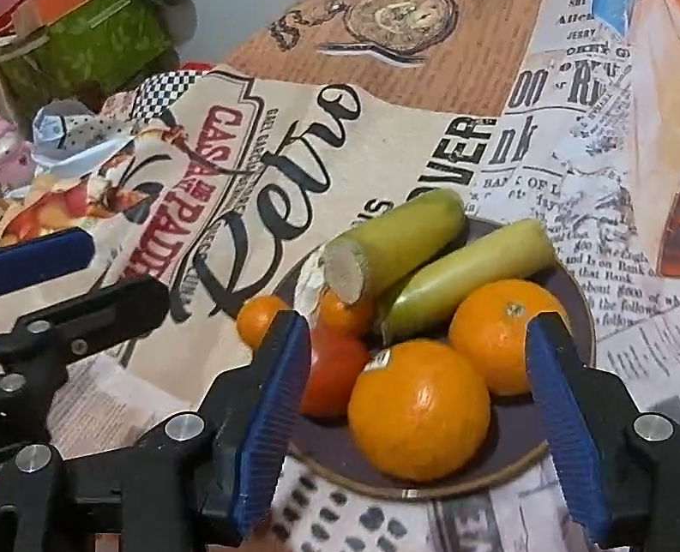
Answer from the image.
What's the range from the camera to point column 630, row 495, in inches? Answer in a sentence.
Relative to the camera, point column 630, row 495 sits at a depth of 2.5 inches.
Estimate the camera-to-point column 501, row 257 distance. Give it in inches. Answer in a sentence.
The distance from the camera to point column 501, row 257 is 11.5 inches.
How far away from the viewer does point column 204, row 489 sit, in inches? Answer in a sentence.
The estimated depth of point column 204, row 489 from the camera is 2.9 inches.
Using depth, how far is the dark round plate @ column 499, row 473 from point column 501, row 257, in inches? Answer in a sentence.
The straight-line distance between the dark round plate @ column 499, row 473 and point column 501, row 257 is 4.8 inches.
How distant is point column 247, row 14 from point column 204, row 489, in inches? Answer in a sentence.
Between point column 204, row 489 and point column 247, row 14, the distance is 65.1 inches.
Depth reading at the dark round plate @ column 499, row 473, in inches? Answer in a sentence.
The dark round plate @ column 499, row 473 appears at a camera distance of 9.1 inches.
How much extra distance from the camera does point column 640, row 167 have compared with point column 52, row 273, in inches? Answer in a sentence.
Seen from the camera, point column 640, row 167 lies further off than point column 52, row 273 by about 5.5 inches.
